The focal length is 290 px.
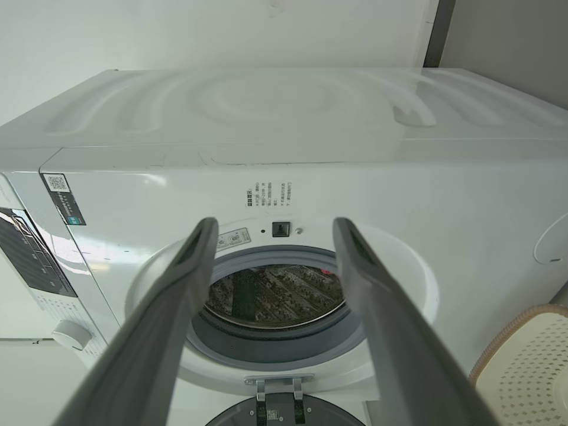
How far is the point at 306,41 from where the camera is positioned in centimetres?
74.5

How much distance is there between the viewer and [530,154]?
32.6 centimetres

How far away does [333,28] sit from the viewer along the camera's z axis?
73.3 centimetres

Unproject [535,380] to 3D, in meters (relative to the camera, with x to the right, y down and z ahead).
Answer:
(0.438, 0.292, 0.505)

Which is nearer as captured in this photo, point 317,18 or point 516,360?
point 516,360

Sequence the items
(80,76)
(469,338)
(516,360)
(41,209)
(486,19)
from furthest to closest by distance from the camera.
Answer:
(80,76) > (486,19) > (469,338) > (516,360) > (41,209)

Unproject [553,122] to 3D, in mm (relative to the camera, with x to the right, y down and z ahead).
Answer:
(386, -129, 417)

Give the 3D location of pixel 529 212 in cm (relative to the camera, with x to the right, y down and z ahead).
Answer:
(29.7, -0.1, 35.9)

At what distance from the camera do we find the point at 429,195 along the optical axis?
329mm

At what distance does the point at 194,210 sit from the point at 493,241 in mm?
376

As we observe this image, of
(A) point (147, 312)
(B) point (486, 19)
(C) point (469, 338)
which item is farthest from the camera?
(B) point (486, 19)

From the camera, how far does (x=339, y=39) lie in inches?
29.59

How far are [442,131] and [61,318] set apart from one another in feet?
1.996

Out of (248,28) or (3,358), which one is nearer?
(248,28)

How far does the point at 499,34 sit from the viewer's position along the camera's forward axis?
0.601 meters

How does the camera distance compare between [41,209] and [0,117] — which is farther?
[0,117]

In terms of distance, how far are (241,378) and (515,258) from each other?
1.752 feet

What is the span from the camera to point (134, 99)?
46.0cm

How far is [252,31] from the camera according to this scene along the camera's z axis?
718mm

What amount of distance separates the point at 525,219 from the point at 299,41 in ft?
2.105

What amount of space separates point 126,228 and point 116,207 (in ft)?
0.096

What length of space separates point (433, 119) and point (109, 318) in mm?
550

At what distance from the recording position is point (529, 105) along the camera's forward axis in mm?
490
